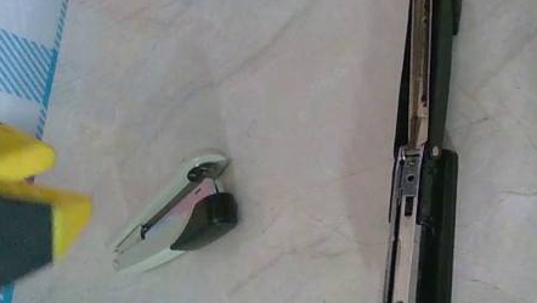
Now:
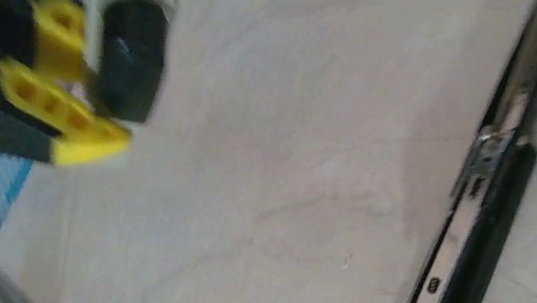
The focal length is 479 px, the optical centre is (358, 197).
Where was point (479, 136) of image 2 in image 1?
[397, 159]
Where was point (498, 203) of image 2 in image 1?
[434, 214]
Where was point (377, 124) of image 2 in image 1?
[310, 171]
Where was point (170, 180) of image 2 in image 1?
[142, 281]
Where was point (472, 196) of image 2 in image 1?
[407, 216]
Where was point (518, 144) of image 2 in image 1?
[433, 155]
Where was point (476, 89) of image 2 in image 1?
[386, 112]
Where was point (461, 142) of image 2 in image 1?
[387, 167]
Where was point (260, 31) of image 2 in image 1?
[182, 114]
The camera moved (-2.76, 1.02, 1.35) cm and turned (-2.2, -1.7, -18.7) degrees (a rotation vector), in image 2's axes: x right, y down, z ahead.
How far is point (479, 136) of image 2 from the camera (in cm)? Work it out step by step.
In image 1: (397, 159)
Lens distortion: small
Without the rotation = (397, 159) rotated by (2.2, 1.7, 18.7) degrees = (424, 158)
Shift in x = 424 - 479 = -55 px
Pixels from centre = 424 - 358 = 66 px
Depth = (focal length × move right - pixels from centre × move ahead) / shift = (479 × (-2.76) - 66 × 1.35) / (-55) = (-1322.04 - 89.1) / (-55) = -1411.14 / (-55) = 25.7 cm
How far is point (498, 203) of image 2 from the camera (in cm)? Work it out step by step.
In image 1: (434, 214)
Lens distortion: small
Without the rotation = (434, 214) rotated by (2.2, 1.7, 18.7) degrees = (442, 222)
Shift in x = 442 - 498 = -56 px
Pixels from centre = 442 - 358 = 84 px
Depth = (focal length × move right - pixels from centre × move ahead) / shift = (479 × (-2.76) - 84 × 1.35) / (-56) = (-1322.04 - 113.4) / (-56) = -1435.44 / (-56) = 25.6 cm
